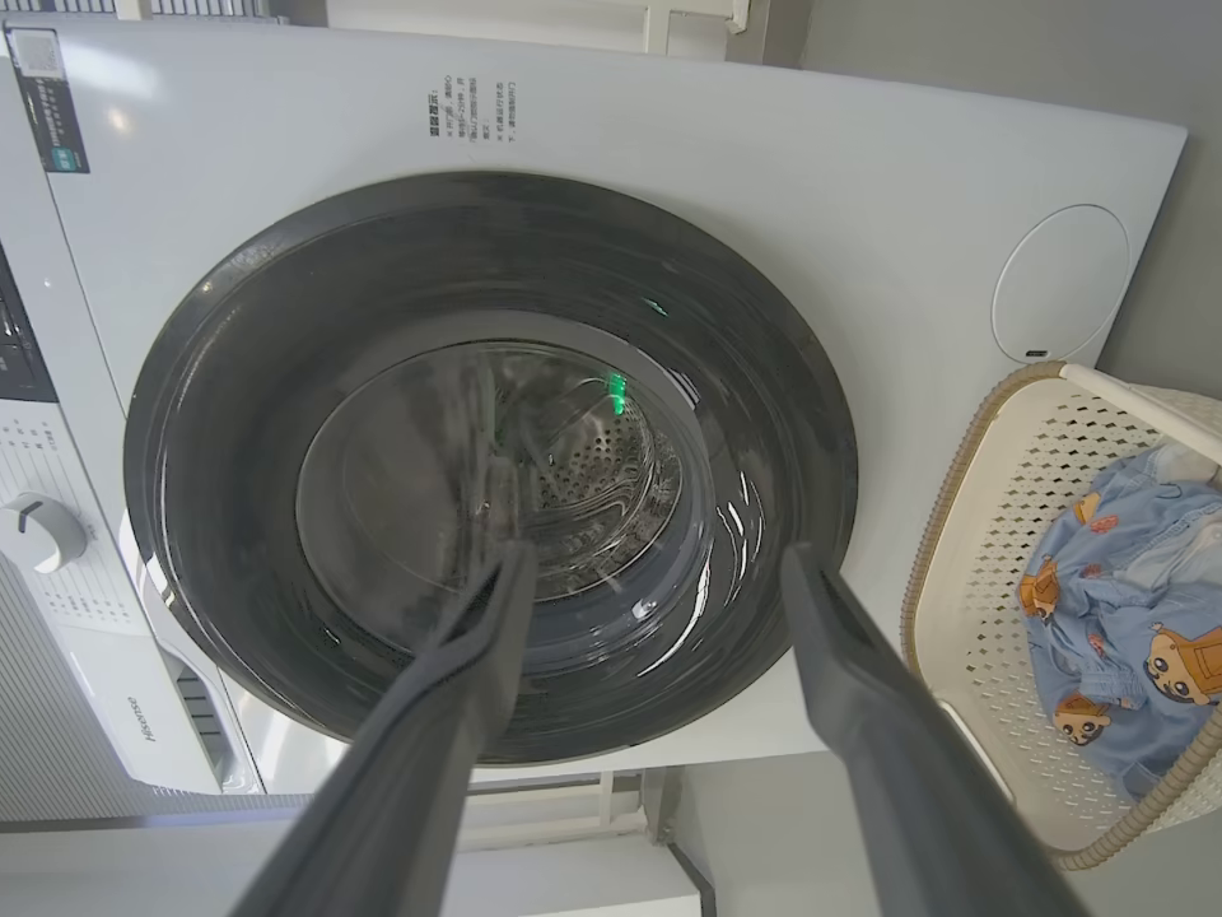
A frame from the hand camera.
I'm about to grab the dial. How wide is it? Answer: 0.050m
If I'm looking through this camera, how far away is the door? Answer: 0.356m
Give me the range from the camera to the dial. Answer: 0.403m
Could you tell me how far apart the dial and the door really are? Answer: 0.174m
